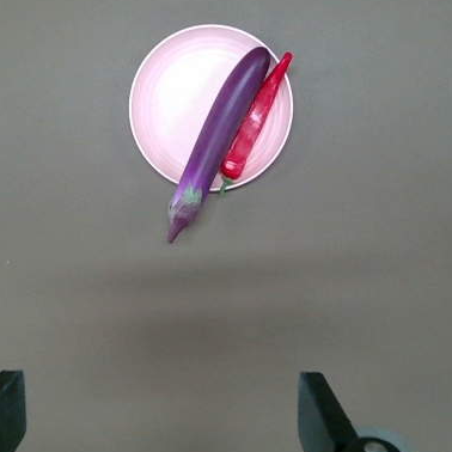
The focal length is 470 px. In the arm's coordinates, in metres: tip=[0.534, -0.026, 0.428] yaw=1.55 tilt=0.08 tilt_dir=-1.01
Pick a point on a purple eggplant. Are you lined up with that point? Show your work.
Purple eggplant: at (234, 97)
Spot straight below the gripper: (207, 211)
Error right in the image ≈ 0.034 m
Error up in the image ≈ 0.136 m
Image right, in the arm's axes = (cos(yaw), sin(yaw)) = (cos(1.55), sin(1.55)) = (0.021, 1.000)
Image up, in the arm's axes = (-sin(yaw), cos(yaw)) = (-1.000, 0.021)
Move = error right × image right + error up × image up = 0.034 × (0.021, 1.000) + 0.136 × (-1.000, 0.021) = (-0.135, 0.037) m
Target = tip + move = (0.534, -0.026) + (-0.135, 0.037) = (0.399, 0.011) m
Distance to move = √((-0.135)² + 0.037²) = 0.140 m
Lined up (within 0.02 m)? 0.140 ≥ 0.02, so no
